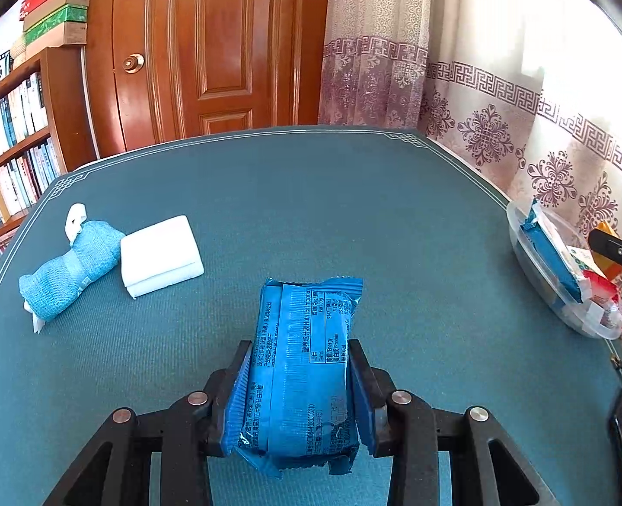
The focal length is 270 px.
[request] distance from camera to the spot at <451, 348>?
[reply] 0.155m
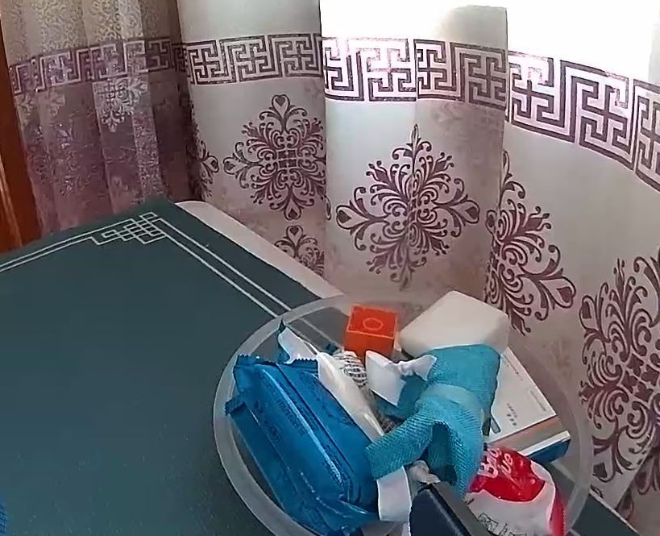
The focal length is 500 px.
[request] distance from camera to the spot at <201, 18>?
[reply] 0.461m
